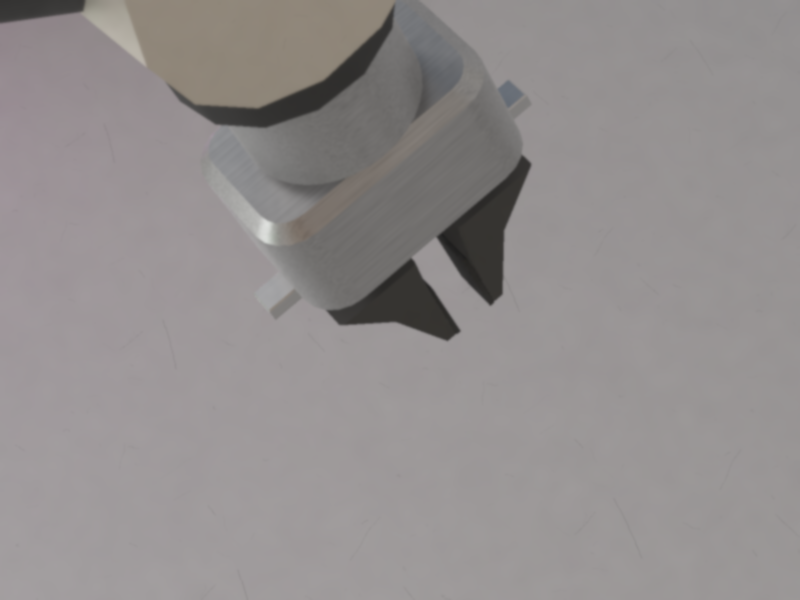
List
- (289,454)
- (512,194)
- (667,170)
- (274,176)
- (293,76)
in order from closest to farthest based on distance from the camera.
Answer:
(293,76) < (274,176) < (512,194) < (289,454) < (667,170)

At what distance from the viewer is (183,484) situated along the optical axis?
1.982 metres

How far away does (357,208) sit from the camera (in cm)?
62.2

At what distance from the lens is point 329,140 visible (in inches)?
23.62

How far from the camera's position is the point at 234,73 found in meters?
0.526

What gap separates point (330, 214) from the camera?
0.619m

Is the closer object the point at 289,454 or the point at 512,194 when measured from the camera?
the point at 512,194

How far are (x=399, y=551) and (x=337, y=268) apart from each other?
4.294 feet

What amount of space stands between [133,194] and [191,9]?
1.829m

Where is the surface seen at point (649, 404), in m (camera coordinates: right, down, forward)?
(0.240, 0.100, 2.076)

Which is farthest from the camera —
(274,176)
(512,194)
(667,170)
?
(667,170)

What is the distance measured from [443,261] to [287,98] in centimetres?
166.9

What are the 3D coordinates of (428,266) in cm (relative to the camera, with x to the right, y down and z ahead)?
(2.9, -3.5, 223.3)

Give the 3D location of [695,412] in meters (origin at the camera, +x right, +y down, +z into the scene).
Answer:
(0.283, 0.108, 2.069)

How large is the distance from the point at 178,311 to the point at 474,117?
5.131 ft

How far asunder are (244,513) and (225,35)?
1.463 m

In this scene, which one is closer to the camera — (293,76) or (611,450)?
(293,76)

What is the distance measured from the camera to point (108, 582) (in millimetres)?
1887

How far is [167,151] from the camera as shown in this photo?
238.1 centimetres

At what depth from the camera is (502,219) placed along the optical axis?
68.5 centimetres

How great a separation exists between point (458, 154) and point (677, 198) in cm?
172.2

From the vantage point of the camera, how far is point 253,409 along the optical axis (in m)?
2.061
